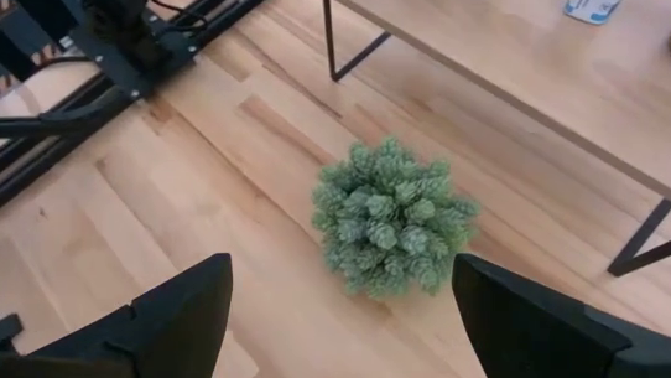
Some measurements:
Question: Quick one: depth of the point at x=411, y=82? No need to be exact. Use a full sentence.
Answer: From where the picture was taken, the point at x=411, y=82 is about 56 centimetres away.

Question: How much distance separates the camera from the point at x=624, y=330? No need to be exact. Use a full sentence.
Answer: From the viewpoint of this photo, the point at x=624, y=330 is 7 centimetres away.

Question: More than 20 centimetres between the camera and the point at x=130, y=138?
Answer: yes

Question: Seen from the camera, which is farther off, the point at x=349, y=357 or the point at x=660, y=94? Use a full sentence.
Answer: In terms of distance to the camera, between the point at x=349, y=357 and the point at x=660, y=94 the larger belongs to the point at x=349, y=357.

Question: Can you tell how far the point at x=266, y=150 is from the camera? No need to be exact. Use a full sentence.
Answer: The distance between the lens and the point at x=266, y=150 is 53 centimetres.

